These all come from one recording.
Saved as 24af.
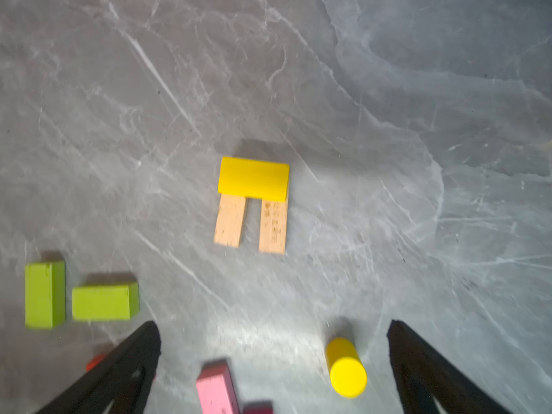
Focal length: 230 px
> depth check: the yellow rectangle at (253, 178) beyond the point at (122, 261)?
No.
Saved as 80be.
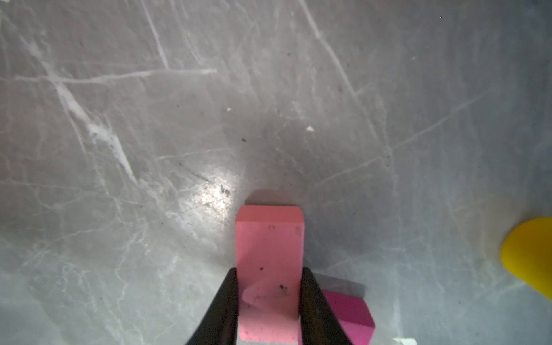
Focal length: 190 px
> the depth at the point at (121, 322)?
Approximately 11.8 cm.
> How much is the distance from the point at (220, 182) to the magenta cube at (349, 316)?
Approximately 8.7 cm.
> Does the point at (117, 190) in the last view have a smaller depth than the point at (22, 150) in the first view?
Yes.
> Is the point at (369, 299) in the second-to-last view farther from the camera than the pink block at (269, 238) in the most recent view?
Yes.
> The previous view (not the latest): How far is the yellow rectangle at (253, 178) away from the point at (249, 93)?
Approximately 8.9 cm.
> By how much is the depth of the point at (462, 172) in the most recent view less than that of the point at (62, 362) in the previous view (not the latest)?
16.1 cm.
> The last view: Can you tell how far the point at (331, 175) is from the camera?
Approximately 8.9 cm.
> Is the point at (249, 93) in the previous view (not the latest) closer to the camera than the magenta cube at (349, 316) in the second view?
No.
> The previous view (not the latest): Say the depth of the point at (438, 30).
Approximately 21.9 cm.
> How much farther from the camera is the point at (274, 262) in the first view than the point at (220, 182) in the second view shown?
13.7 cm.
